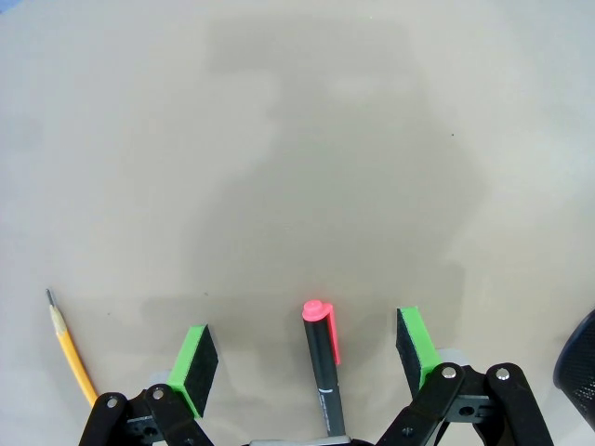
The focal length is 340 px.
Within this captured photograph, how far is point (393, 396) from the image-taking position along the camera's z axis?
0.170m

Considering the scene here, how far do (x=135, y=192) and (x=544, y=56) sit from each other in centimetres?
19.8

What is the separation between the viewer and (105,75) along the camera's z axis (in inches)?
4.56

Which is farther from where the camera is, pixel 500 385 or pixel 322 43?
pixel 322 43

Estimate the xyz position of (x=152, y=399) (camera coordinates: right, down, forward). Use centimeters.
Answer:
(-4.6, 5.3, 9.0)

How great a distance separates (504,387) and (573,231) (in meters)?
0.115

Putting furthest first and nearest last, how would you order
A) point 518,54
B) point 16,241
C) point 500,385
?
point 16,241
point 518,54
point 500,385

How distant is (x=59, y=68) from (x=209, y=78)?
75 mm

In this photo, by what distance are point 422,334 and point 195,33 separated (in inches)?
5.67

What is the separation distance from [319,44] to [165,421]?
13.8cm

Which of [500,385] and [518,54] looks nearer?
[500,385]

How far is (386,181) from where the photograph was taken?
0.132 m

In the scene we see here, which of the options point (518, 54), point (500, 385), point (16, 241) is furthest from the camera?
point (16, 241)

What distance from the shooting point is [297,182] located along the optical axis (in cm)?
13.2

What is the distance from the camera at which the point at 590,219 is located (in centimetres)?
13.9

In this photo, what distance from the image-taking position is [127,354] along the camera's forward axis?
159 mm

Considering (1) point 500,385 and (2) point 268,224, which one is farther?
(2) point 268,224

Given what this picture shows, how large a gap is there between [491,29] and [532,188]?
0.249 feet

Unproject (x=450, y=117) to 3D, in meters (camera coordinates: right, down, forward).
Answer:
(0.062, -0.046, 0.124)

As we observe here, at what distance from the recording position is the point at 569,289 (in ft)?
0.499

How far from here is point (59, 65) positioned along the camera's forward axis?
0.112 metres

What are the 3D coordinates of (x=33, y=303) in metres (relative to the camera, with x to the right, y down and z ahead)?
(-0.155, 0.043, 0.150)

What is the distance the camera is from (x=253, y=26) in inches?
4.43
